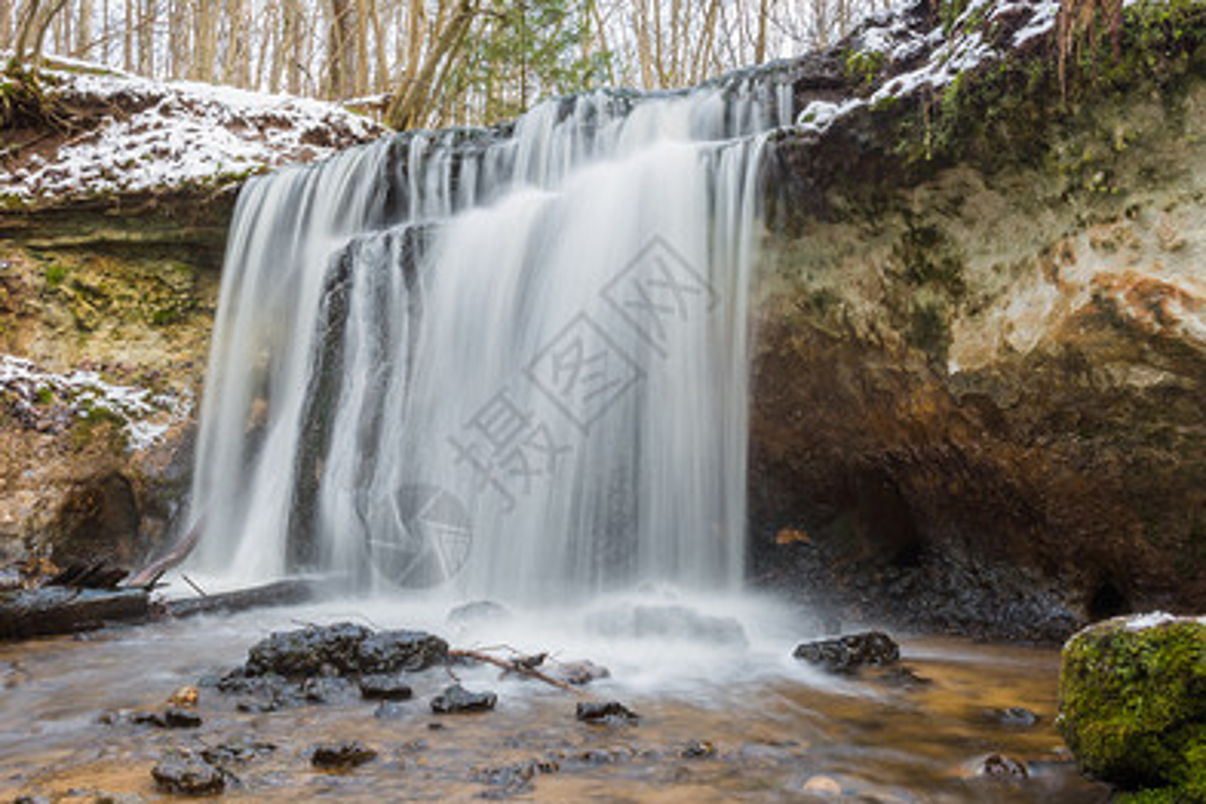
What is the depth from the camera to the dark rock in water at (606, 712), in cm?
332.6
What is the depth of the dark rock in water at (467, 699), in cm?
343.8
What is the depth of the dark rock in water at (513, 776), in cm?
267.2
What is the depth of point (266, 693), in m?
3.682
